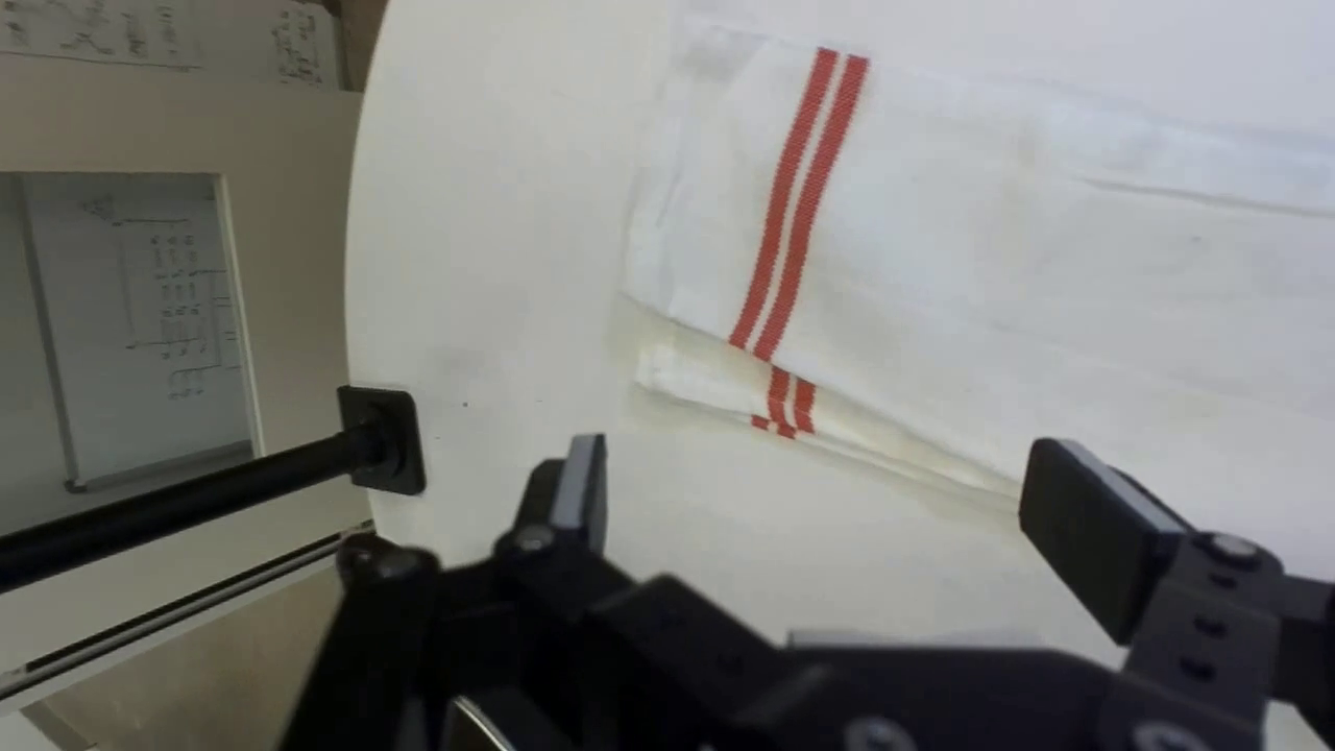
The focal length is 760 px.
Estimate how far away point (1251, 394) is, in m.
0.270
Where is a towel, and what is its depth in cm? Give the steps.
Pixel: (1003, 264)
Edges: (964, 485), (1044, 88)
Span in the image = √((1044 - 964)² + (485 - 88)²) = 405 px
True span ≈ 16.2 cm
Depth = focal length × true span / span in the image = 760 × 16.2 / 405 = 30.4 cm
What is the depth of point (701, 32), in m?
0.359
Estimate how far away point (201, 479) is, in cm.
44.0
